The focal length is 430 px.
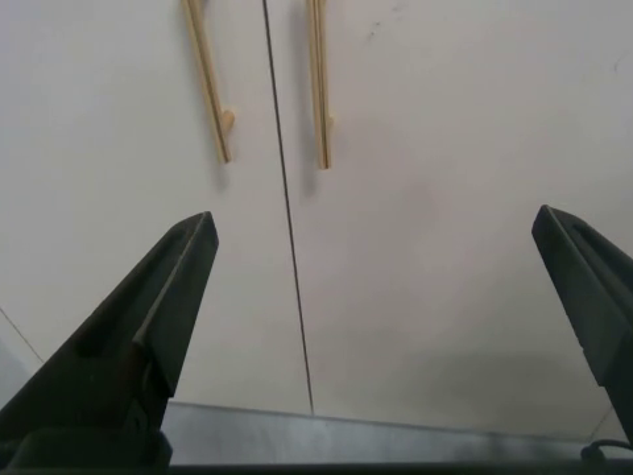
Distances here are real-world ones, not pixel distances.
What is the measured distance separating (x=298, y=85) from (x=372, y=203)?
11.9cm

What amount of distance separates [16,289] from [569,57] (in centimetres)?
63.4

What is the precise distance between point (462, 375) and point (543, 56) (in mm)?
396

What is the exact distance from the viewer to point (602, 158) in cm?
31.4

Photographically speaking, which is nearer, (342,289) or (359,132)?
(359,132)

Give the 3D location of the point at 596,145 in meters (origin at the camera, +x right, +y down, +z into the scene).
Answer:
(0.211, -0.069, 0.307)

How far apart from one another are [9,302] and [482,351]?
60.0 centimetres

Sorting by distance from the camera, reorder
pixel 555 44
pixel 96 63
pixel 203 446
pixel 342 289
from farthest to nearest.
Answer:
1. pixel 203 446
2. pixel 342 289
3. pixel 96 63
4. pixel 555 44

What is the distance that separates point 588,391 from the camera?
51.1cm

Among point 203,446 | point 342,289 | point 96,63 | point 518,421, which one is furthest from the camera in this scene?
point 203,446

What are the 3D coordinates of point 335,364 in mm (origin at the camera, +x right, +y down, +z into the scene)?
(26, 167, 560)

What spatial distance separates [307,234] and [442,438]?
1.767 feet

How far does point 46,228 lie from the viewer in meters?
0.469

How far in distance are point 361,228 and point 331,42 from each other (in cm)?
16.7

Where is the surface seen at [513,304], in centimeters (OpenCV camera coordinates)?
(20.6, 7.0, 43.3)

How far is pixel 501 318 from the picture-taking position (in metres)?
0.450

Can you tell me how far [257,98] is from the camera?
0.331 metres

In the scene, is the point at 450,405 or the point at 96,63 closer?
the point at 96,63

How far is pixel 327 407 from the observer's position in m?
0.641

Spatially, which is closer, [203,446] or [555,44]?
[555,44]

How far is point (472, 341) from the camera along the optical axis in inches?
19.03

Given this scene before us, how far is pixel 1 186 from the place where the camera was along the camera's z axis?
0.437m

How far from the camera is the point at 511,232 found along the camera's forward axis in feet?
1.225
